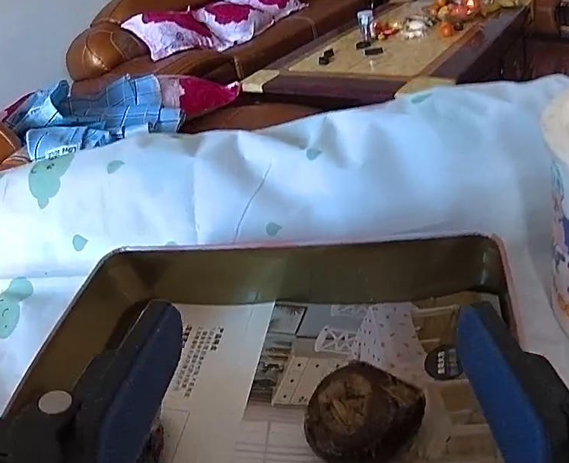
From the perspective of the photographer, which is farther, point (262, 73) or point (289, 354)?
point (262, 73)

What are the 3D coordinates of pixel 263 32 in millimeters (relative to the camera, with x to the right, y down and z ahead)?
(-131, -1132, 2506)

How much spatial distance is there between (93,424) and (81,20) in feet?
9.713

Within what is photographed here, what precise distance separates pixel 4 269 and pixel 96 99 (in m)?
1.294

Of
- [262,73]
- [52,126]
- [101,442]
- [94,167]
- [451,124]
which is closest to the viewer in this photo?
[101,442]

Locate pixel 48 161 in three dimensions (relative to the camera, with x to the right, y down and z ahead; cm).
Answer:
(-19.0, -5.2, 33.8)

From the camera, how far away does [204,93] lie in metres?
1.567

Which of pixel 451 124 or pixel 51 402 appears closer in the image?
pixel 51 402

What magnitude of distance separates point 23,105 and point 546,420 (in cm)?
167.6

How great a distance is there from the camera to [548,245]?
0.221m

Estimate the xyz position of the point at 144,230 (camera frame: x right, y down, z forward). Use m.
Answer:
(-0.090, 0.000, 0.293)

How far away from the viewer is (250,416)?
0.198 meters

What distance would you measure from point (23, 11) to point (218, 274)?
269.3cm

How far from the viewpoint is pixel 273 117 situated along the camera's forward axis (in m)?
1.423

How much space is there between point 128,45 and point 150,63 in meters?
0.303

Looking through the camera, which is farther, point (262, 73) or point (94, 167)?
point (262, 73)

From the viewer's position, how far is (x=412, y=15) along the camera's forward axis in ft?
6.023

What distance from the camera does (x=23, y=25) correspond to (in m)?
2.169

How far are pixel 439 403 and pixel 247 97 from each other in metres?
1.539

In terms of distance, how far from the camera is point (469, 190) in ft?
0.786

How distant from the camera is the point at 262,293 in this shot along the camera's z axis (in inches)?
9.65

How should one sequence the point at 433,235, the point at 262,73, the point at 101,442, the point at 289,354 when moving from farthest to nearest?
the point at 262,73
the point at 289,354
the point at 433,235
the point at 101,442

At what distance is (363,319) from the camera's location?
228 mm
